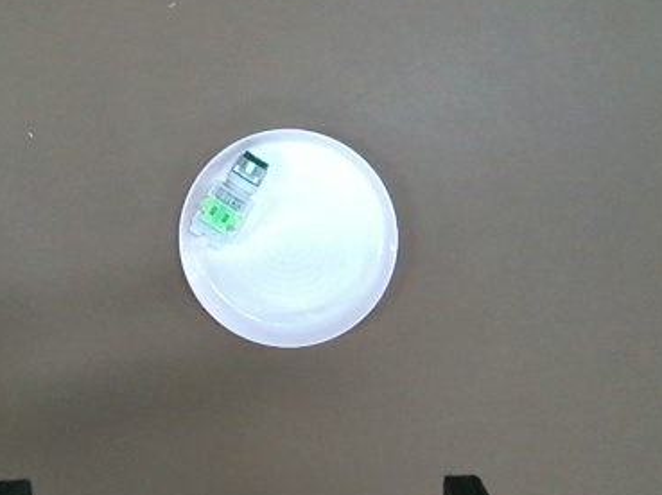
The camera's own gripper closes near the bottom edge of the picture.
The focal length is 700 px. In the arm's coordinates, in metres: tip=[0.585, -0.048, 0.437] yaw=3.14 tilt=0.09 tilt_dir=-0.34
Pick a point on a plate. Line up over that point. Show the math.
Plate: at (304, 271)
Spot straight below the gripper: (314, 263)
Error right in the picture ≈ -0.009 m
Error up in the picture ≈ -0.007 m
Picture right, in the arm's axes = (cos(yaw), sin(yaw)) = (cos(3.14), sin(3.14)) = (-1.000, 0.002)
Picture up, in the arm's axes = (-sin(yaw), cos(yaw)) = (-0.002, -1.000)
Move = error right × picture right + error up × picture up = -0.009 × (-1.000, 0.002) + (-0.007) × (-0.002, -1.000) = (0.009, 0.007) m
Goal = tip + move = (0.585, -0.048) + (0.009, 0.007) = (0.594, -0.041) m
Length of the move = √(0.009² + 0.007²) = 0.011 m
Lined up already (within 0.02 m)? 0.011 < 0.02, so yes
